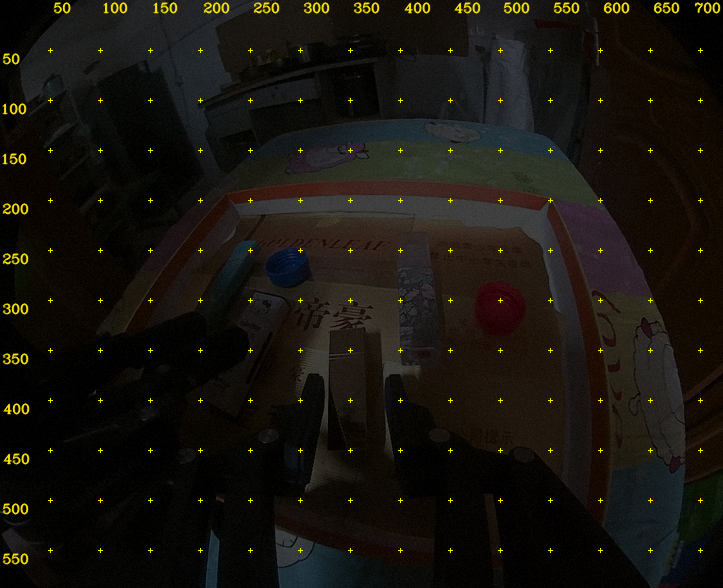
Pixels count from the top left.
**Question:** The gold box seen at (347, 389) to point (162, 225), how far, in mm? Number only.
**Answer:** 2167

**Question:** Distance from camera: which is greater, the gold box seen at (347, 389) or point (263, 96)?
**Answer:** point (263, 96)

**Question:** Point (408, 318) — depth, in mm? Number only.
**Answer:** 133

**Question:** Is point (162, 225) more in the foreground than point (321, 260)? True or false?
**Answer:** False

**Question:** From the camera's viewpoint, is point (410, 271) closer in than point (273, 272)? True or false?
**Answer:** True

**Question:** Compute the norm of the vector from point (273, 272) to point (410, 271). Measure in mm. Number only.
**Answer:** 92

